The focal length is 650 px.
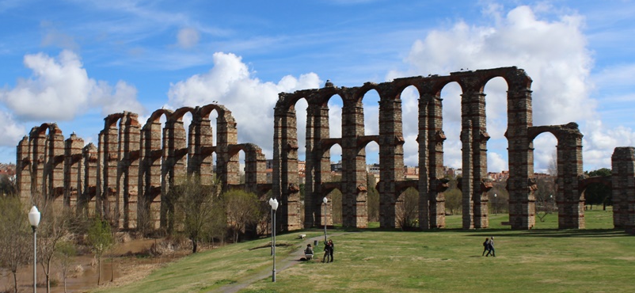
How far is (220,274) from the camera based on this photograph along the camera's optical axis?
90.1 feet

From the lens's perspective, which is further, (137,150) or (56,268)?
(137,150)

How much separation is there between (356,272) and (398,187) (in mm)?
24842

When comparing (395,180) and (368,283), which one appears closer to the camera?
(368,283)

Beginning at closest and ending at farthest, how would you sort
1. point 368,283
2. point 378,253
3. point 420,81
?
point 368,283 → point 378,253 → point 420,81

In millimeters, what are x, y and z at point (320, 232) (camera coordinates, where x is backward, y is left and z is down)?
(-46078, -173, 6082)

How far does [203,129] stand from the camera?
6012cm

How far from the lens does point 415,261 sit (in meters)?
28.1

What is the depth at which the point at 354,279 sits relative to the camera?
23.5 m

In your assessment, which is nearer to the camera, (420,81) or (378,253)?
(378,253)

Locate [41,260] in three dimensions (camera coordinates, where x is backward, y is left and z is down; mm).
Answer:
(-33733, 14727, 6080)

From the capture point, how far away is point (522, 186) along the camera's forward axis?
44270 millimetres

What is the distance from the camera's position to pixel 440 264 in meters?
27.2

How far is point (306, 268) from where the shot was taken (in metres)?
26.5

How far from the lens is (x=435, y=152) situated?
47940 millimetres

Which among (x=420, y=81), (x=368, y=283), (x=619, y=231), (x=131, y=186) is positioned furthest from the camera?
(x=131, y=186)

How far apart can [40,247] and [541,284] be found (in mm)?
25389

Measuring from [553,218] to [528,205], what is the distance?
744 inches

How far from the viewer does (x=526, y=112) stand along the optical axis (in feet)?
145

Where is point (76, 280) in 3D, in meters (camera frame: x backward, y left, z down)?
(-39.04, 14.83, 8.27)

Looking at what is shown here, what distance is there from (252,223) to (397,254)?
2350 centimetres

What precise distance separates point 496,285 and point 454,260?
22.5 ft

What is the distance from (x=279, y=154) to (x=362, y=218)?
362 inches
